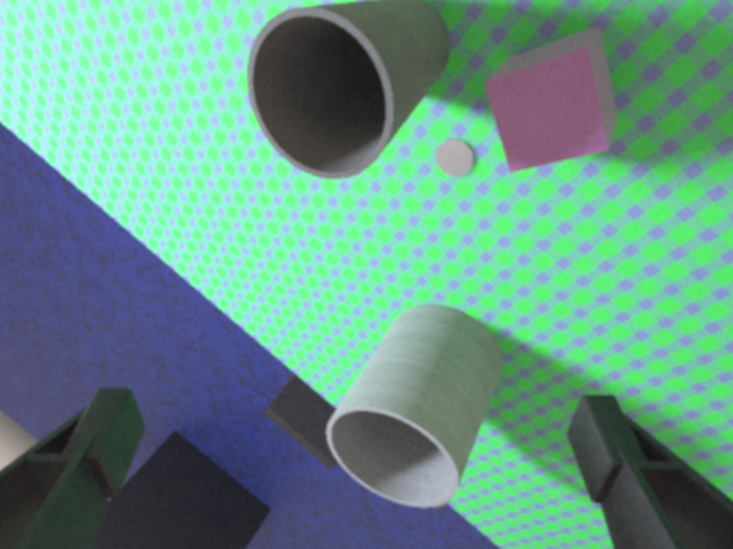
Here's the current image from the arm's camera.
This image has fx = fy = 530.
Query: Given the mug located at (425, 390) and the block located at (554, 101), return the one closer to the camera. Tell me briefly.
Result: It looks like the block is nearer.
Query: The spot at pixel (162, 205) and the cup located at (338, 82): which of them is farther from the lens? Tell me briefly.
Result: I think the spot at pixel (162, 205).
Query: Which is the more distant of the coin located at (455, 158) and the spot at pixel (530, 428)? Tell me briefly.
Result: The spot at pixel (530, 428).
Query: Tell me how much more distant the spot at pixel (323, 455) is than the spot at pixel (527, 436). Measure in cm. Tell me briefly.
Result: About 123.0 centimeters.
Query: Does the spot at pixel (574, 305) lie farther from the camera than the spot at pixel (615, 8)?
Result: Yes.
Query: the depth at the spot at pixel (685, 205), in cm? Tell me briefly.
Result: Estimated at 27.4 centimeters.
